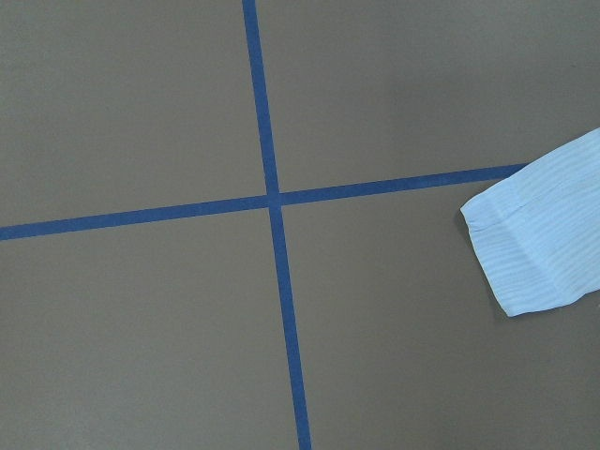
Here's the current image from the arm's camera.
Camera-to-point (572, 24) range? 354 mm.
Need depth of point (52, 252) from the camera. 332 mm.
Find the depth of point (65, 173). 331 mm.
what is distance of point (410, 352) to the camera 354 mm.
